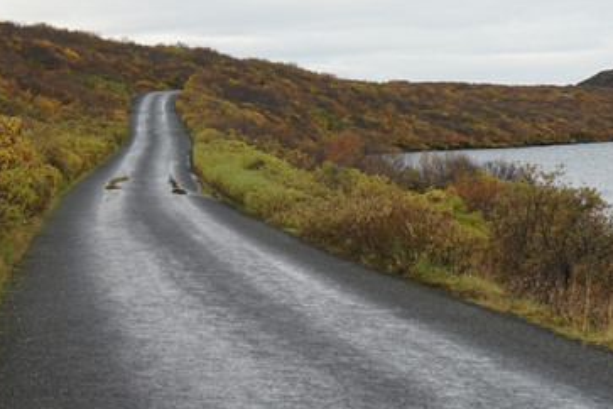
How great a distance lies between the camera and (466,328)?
11.1 m

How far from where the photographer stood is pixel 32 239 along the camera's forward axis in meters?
19.2

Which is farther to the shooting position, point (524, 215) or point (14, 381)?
point (524, 215)

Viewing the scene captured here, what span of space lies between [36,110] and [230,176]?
23.3 metres

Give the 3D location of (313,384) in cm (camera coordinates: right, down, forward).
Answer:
(8, 197, 855)

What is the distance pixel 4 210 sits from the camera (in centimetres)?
1767

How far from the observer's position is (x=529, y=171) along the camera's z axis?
18.0m

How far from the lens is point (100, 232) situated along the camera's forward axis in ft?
66.1

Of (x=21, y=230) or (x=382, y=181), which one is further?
(x=382, y=181)

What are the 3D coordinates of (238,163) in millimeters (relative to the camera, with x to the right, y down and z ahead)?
(-2953, -1821, 34515)

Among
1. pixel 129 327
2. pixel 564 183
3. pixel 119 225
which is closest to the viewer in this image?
pixel 129 327

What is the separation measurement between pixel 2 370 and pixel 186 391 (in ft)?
7.75

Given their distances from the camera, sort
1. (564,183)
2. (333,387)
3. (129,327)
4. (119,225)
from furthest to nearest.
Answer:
(119,225) → (564,183) → (129,327) → (333,387)

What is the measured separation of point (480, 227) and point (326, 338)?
49.3 feet

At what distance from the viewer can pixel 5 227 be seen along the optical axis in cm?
1794

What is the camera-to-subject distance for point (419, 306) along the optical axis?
1266cm

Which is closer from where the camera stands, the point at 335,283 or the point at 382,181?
the point at 335,283

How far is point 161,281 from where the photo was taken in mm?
14307

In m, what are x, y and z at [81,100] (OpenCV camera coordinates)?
(-17.28, -8.01, 60.84)

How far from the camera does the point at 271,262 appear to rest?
1641cm

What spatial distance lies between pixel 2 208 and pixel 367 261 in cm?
811

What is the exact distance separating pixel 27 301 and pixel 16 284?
1442mm

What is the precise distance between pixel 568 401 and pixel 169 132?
160 ft
